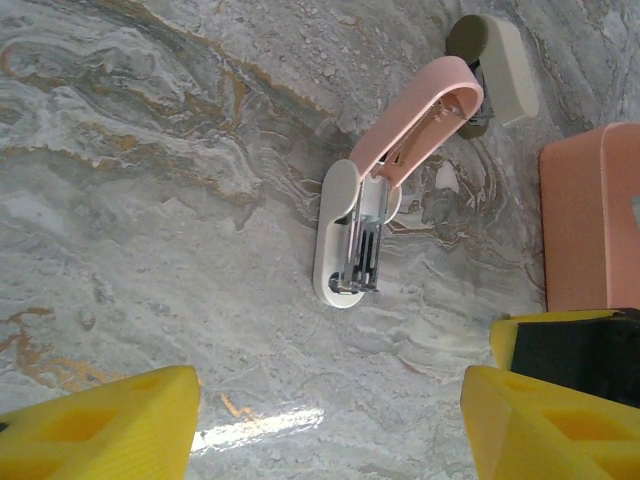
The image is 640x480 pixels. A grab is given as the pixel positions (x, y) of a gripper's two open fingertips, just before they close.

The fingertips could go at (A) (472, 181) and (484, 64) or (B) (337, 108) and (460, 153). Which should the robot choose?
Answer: B

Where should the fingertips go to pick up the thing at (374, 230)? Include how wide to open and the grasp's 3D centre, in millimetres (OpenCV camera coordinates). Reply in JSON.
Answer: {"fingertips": [[297, 214], [401, 214]], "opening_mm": 61, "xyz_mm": [14, -12, 183]}

